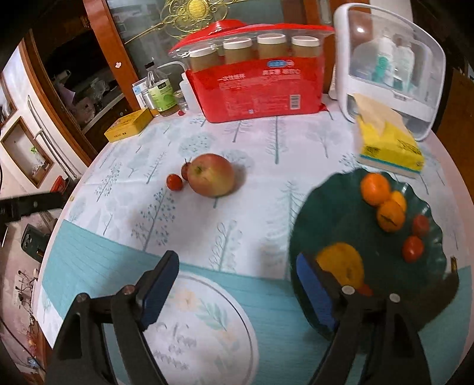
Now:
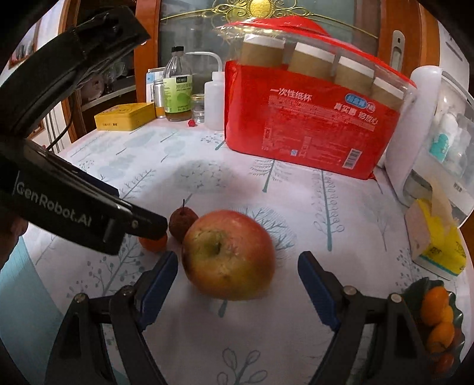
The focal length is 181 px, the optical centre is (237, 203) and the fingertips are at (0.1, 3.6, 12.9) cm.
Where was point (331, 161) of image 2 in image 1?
[280, 108]
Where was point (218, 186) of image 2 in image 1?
[206, 148]
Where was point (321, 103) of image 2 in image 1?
[253, 75]
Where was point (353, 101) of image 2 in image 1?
[275, 64]
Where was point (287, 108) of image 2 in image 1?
[233, 86]
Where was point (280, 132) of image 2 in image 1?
[235, 102]
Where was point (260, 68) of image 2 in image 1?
[205, 70]
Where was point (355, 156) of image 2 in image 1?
[296, 99]
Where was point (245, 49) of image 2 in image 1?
[192, 61]
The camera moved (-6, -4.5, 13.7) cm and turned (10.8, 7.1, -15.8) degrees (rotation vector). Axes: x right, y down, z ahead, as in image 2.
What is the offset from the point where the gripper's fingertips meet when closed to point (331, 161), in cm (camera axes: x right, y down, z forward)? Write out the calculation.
In image 1: (280, 108)
Lens distortion: significant, but it mostly cancels in the depth
Corrected for the turn = (280, 108) rotated by (-10.8, -7.1, 15.8) degrees = (272, 160)
Shift in x = 272 - 331 = -59 px
Pixels from centre = 272 - 237 = 35 px
Depth = (focal length · move right - pixels from centre · move ahead) / shift = (181 · (-6) - 35 · 13.7) / (-59) = (-1086 - 479.5) / (-59) = -1565.5 / (-59) = 26.5 cm
Right of the camera ≈ 15.5 cm
Down from the camera ≈ -7.1 cm
Offset = (right, down, depth) - fingertips = (15.5, -7.1, 26.5) - (0.1, 3.6, 12.9) = (15.4, -10.7, 13.6) cm
Would the fingertips close on that exact spot? no
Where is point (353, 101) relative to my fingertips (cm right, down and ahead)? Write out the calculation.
In image 1: (275, 64)
Lens distortion: too large to triangulate
Depth by eye ≈ 17.8 cm
Right of the camera ≈ 15.7 cm
Down from the camera ≈ -13.8 cm
Offset = (right, down, depth) - fingertips = (15.7, -13.8, 17.8) - (0.1, 3.6, 12.9) = (15.6, -17.4, 4.9) cm
Would the fingertips close on that exact spot? no
